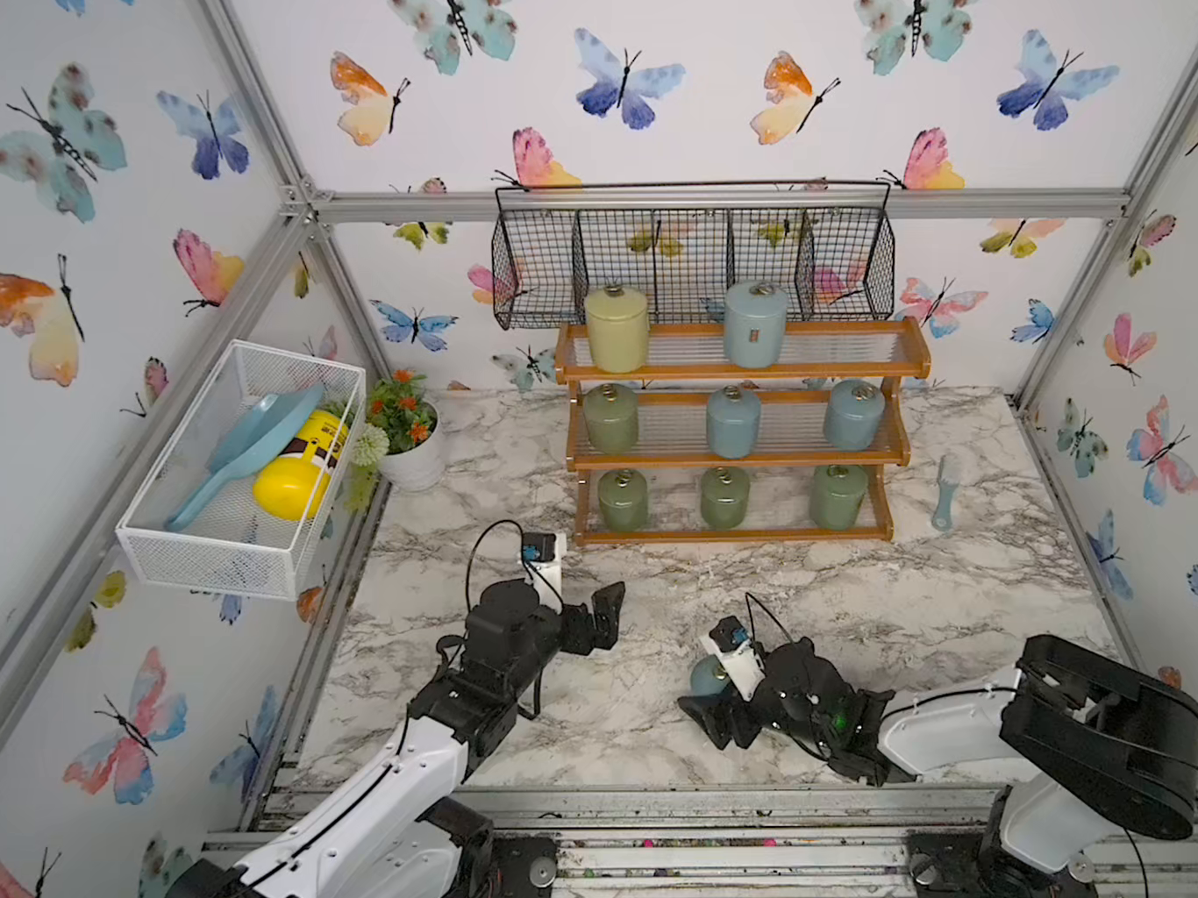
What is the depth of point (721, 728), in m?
0.768
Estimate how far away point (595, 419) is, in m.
0.913
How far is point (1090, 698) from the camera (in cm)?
52.0
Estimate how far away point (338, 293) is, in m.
1.048
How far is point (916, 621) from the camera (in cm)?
96.3
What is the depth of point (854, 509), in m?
1.012
